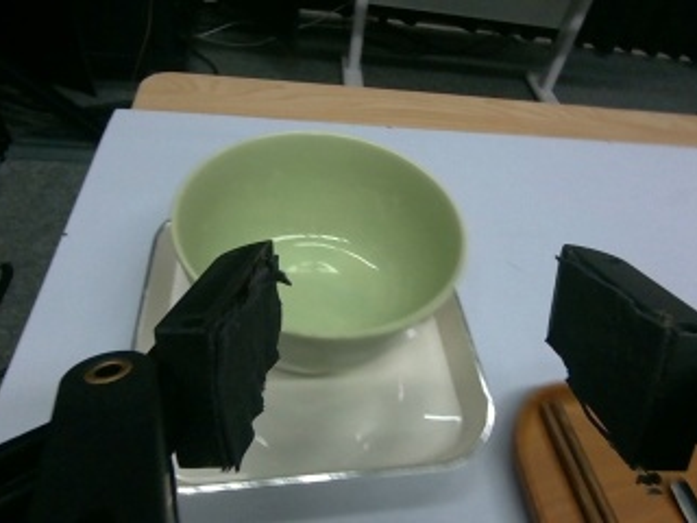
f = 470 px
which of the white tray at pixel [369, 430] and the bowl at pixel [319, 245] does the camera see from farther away The bowl is farther.
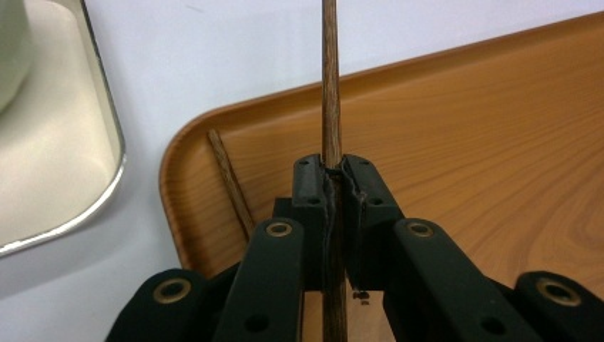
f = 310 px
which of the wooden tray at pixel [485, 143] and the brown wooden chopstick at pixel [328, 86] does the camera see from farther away The wooden tray is farther.
